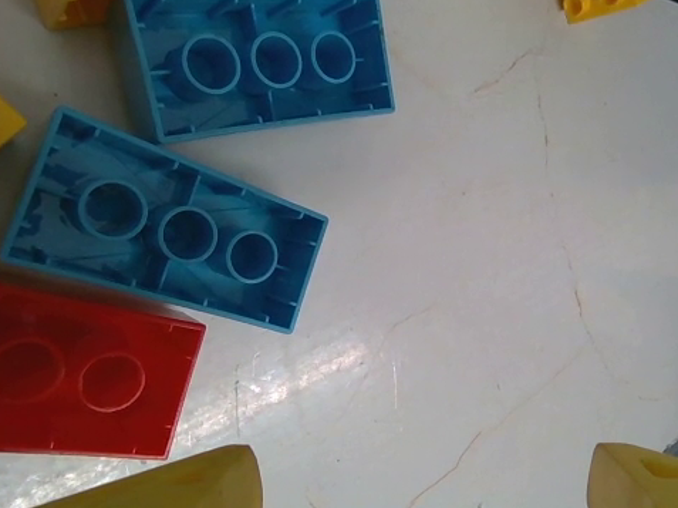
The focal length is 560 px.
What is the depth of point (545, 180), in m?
0.23
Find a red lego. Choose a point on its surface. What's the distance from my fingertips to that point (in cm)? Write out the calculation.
Where the fingertips would meet: at (423, 473), depth ≈ 9.4 cm
Red lego: at (73, 366), depth ≈ 11.4 cm
Ahead = object depth - fingertip depth = 11.4 - 9.4 = 2.0 cm
Right of the fingertips ≈ -7.2 cm
Down from the fingertips ≈ -1.4 cm
Total distance = √(ahead² + right² + down²) = √(2.0² + (-7.2)² + (-1.4)²) = 7.6 cm
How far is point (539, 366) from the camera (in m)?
0.24
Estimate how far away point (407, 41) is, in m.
0.18
